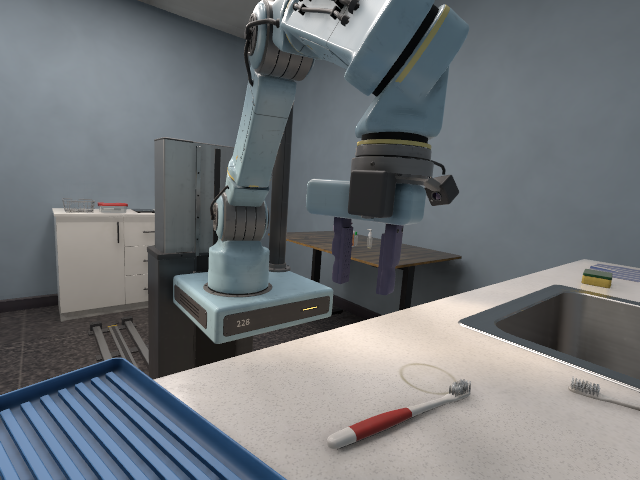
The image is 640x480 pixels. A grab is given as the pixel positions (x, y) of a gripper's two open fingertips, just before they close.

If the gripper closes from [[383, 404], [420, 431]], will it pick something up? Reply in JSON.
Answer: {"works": true}

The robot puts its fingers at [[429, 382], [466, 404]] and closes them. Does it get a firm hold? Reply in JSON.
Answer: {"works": false, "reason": "off_balance"}

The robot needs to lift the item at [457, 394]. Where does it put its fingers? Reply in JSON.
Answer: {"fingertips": [[397, 406], [420, 425]]}

